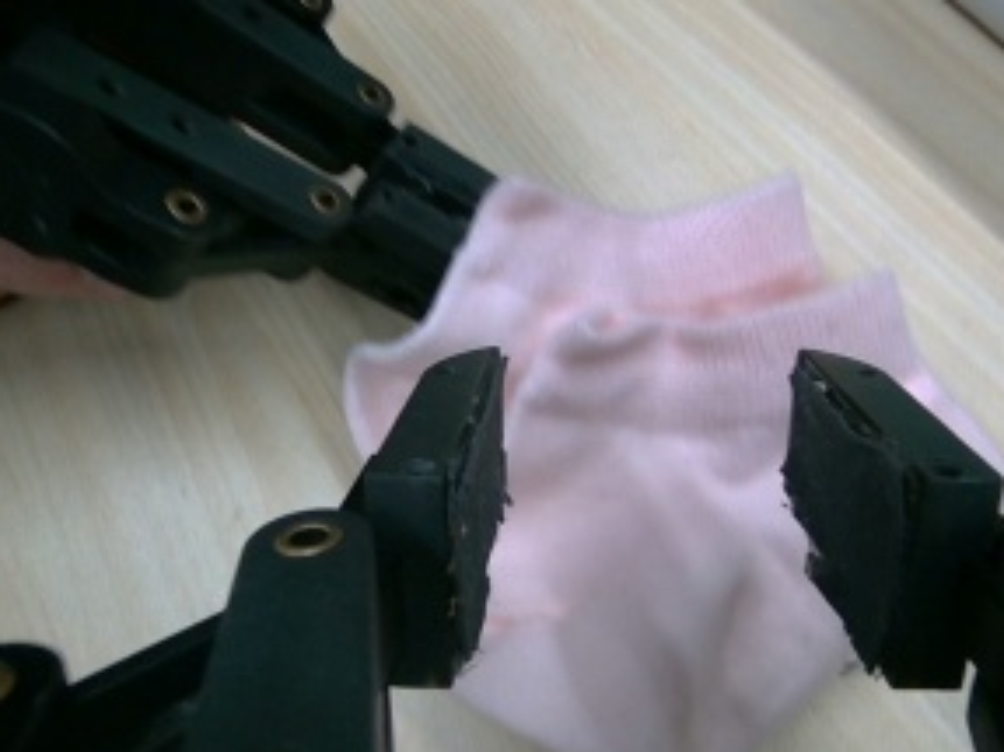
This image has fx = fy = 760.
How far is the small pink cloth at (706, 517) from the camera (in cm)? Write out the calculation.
Real span ≈ 10.2 cm
Endpoints: (452, 263), (847, 658)
Apparent span = √((847 - 452)² + (658 - 263)²) = 559 px
Distance = focal length × real span / apparent span = 760 × 10.2 / 559 = 13.9 cm
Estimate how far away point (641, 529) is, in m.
0.141
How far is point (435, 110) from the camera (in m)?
0.195
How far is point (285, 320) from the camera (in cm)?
17.2
